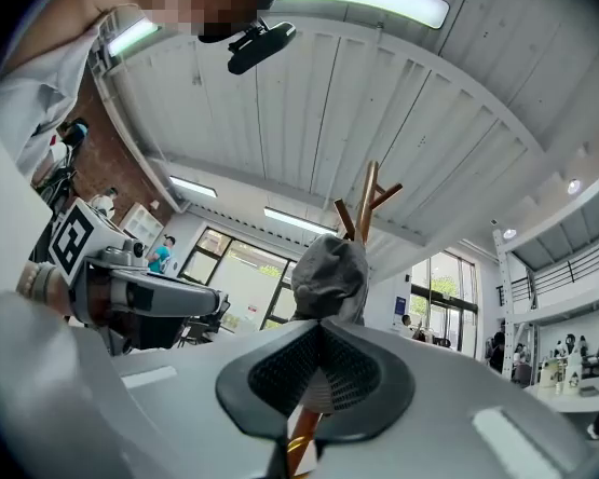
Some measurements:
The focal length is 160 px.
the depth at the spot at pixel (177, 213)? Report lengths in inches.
Around 176.8 inches.
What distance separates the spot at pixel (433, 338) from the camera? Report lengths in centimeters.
It's roughly 305.9 centimeters from the lens.
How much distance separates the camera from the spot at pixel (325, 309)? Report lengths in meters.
Maybe 0.205 meters.
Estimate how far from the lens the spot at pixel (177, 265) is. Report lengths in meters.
It's about 3.844 meters away.
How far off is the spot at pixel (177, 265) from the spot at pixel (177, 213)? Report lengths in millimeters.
It's about 1712 millimeters.
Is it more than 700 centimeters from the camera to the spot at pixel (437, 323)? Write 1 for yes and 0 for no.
0
